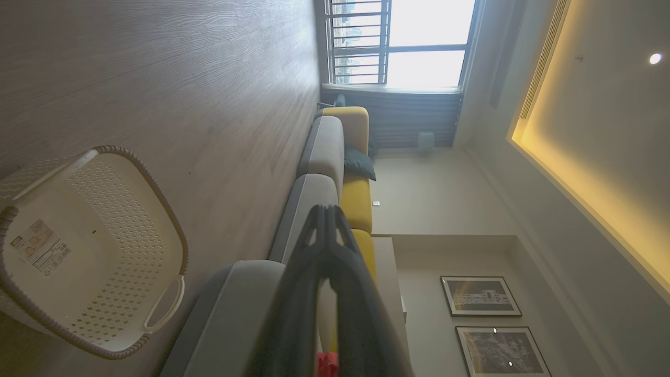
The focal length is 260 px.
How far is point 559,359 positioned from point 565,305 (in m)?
0.40

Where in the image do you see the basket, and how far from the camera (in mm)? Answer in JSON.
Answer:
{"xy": [89, 252], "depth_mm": 452}

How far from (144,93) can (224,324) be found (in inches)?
23.57

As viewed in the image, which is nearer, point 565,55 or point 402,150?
point 565,55

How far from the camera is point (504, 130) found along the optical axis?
305.8cm

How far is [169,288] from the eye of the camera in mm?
491

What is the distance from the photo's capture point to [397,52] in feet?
11.50

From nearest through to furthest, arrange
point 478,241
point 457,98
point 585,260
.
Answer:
point 585,260 → point 478,241 → point 457,98

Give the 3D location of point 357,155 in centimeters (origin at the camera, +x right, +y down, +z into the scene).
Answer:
(28.0, -29.0, 292.0)

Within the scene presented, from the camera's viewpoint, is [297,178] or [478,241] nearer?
[297,178]

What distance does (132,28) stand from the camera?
1.823 feet

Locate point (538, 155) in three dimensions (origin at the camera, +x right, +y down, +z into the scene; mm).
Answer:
(2283, -282, 2764)

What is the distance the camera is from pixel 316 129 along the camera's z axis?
2.54 metres

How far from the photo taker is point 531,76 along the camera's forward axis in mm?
2726

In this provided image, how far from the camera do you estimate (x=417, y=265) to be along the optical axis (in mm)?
2494

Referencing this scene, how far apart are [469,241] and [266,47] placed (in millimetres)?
2448

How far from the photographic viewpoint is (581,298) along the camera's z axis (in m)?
1.90

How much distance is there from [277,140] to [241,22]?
0.66 metres
